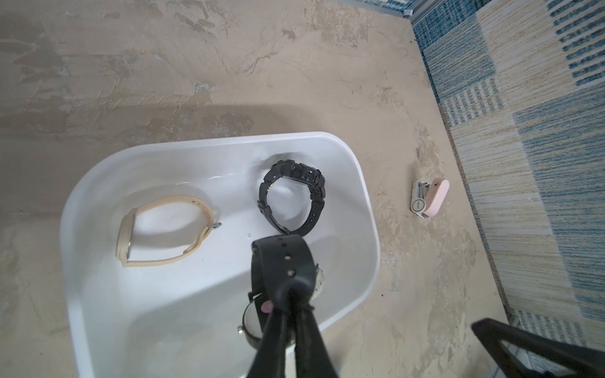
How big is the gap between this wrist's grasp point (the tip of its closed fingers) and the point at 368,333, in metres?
0.254

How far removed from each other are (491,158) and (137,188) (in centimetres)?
63.2

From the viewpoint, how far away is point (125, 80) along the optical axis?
0.202 m

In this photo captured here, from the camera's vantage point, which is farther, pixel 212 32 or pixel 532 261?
pixel 532 261

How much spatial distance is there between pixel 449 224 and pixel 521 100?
258 mm

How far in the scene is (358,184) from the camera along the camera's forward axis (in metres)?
0.241

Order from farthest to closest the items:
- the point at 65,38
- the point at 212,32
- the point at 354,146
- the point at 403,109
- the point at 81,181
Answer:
the point at 403,109
the point at 354,146
the point at 212,32
the point at 65,38
the point at 81,181

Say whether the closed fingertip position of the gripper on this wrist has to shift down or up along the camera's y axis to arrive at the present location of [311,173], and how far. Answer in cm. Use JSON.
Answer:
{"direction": "up", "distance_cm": 6.0}

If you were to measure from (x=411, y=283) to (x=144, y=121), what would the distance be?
413 mm

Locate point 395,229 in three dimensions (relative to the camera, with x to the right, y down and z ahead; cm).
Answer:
(16.8, 7.0, 34.3)

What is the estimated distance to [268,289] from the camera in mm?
77

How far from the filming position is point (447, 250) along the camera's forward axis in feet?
1.314

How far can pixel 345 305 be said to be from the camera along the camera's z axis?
19.6 centimetres

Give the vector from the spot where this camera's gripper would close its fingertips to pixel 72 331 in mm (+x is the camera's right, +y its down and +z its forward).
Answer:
(-116, 23, 16)

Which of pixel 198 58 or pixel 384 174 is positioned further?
pixel 384 174

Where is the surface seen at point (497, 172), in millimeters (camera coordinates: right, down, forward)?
(444, -23, 456)

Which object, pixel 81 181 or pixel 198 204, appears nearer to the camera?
pixel 81 181

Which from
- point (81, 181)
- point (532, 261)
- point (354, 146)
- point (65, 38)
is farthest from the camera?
point (532, 261)

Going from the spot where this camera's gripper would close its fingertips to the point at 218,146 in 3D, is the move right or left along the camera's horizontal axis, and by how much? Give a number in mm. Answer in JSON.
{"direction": "left", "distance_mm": 59}

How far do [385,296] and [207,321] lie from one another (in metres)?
0.243

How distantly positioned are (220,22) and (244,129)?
131 millimetres

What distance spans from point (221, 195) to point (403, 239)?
0.295m

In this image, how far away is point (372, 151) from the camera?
1.144 feet

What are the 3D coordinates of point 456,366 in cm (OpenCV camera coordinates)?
(27.6, 28.8, 35.5)

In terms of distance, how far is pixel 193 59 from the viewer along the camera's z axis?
0.236 meters

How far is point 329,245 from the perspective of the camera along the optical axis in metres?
0.272

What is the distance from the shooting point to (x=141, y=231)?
182mm
